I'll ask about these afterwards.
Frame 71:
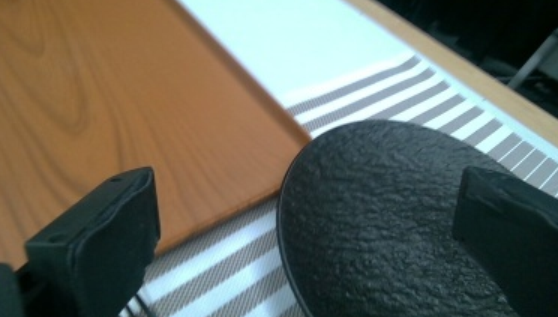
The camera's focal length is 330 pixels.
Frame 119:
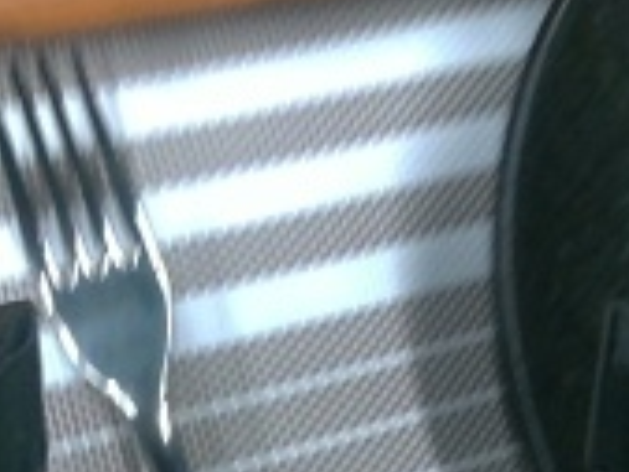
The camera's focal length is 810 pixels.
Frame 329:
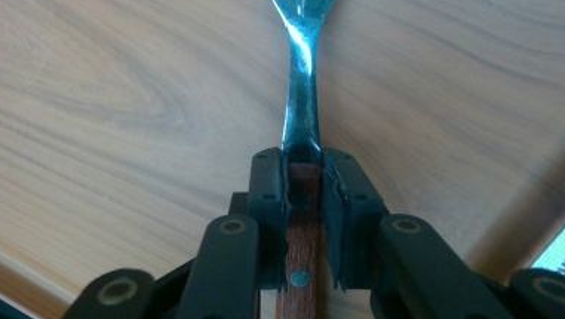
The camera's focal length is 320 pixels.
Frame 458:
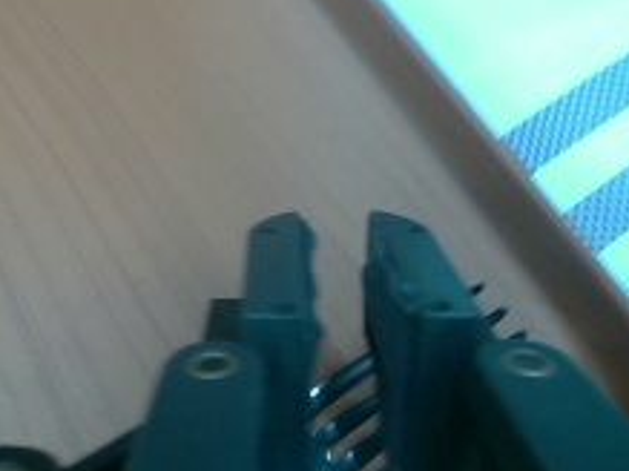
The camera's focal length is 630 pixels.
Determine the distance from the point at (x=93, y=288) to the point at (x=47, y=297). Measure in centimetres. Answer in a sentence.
As the crow flies, the point at (x=93, y=288) to the point at (x=47, y=297) is 1.0 centimetres.
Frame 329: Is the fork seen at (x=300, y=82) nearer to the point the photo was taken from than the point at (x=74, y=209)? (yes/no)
Yes
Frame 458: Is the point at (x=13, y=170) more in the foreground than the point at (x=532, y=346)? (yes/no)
No
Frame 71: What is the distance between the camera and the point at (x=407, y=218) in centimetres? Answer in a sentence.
The camera is separated from the point at (x=407, y=218) by 22.9 centimetres.
